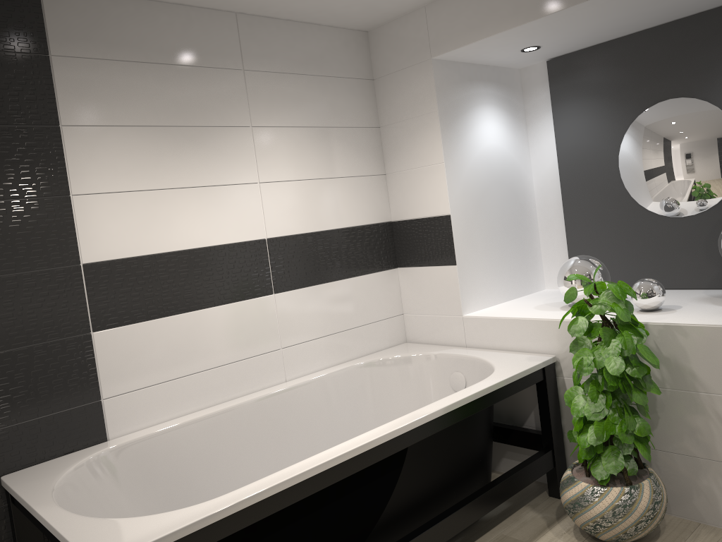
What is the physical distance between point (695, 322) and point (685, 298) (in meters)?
0.59

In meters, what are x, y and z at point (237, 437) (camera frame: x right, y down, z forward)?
(-0.56, 0.85, 2.84)

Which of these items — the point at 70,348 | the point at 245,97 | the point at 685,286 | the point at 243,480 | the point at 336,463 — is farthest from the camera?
the point at 685,286

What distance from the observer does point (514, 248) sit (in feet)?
12.4

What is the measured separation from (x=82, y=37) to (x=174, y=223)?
33.3 inches

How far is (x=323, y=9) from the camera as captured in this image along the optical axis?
3.20 meters

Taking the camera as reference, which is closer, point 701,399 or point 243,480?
point 701,399

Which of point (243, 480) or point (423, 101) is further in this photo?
point (423, 101)

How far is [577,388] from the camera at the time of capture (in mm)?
2620

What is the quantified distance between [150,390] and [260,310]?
64 centimetres

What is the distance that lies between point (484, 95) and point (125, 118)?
6.59 ft

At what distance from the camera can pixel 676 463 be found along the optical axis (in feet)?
8.72

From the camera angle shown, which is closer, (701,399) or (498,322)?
(701,399)

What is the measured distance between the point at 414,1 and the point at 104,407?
2.45 meters

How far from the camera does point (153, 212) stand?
2739 mm

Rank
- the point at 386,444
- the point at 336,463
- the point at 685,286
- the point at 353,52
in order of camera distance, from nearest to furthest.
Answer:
the point at 336,463 → the point at 386,444 → the point at 685,286 → the point at 353,52

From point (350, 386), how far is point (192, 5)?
2.04 m

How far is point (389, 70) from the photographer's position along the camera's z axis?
11.7ft

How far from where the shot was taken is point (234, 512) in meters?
1.80

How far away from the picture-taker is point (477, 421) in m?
2.73

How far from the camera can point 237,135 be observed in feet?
9.98

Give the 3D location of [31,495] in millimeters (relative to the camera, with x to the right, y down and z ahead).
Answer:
(-1093, 810, 2072)

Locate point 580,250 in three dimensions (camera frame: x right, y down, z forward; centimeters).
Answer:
(131, 0, 374)
